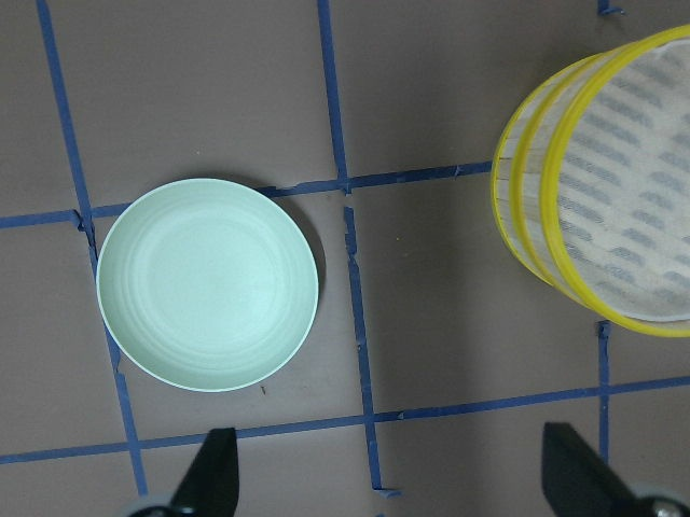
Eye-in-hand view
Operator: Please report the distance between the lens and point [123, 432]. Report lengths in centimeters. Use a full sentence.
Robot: Relative to the camera, point [123, 432] sits at a depth of 50.9 centimeters.
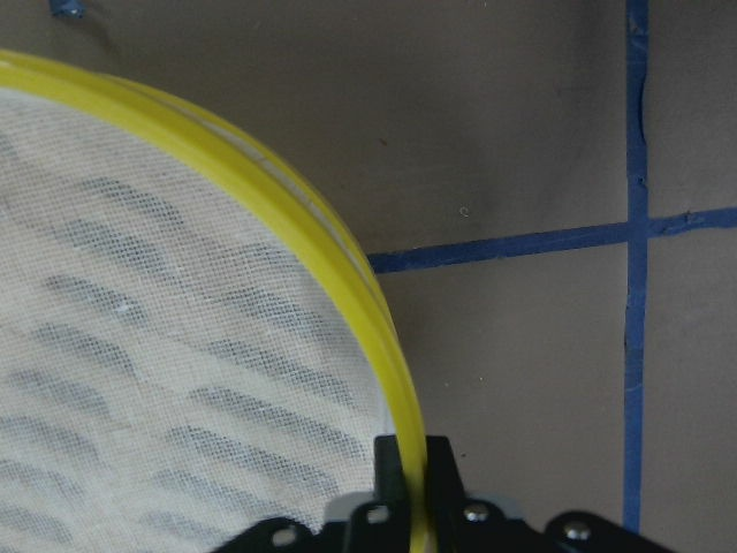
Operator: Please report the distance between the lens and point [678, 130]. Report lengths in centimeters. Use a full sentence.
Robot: Relative to the camera, point [678, 130] sits at a depth of 24.7 centimeters.
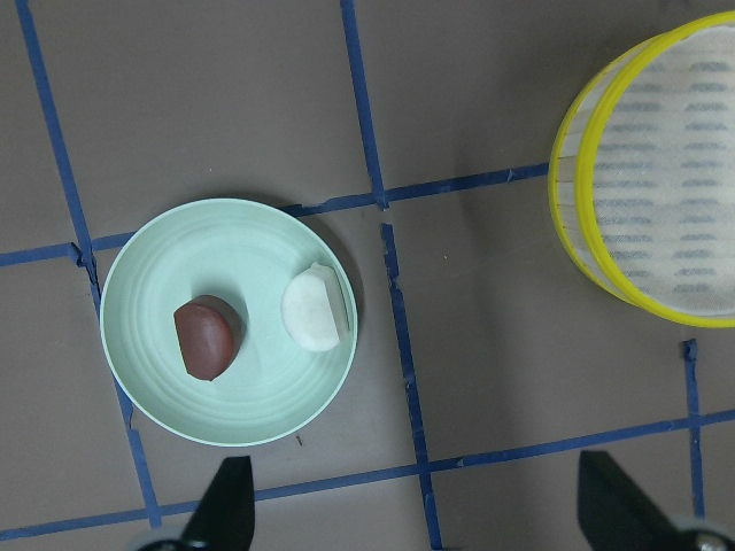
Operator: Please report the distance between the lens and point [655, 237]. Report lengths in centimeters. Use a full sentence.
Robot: Relative to the camera, point [655, 237] sits at a depth of 40.7 centimeters.
